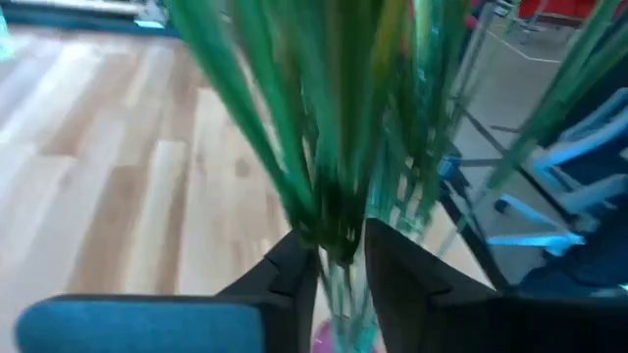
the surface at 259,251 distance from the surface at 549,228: 176.4 cm.
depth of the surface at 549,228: 158.2 cm.
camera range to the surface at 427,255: 7.7 cm.
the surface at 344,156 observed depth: 8.9 cm.
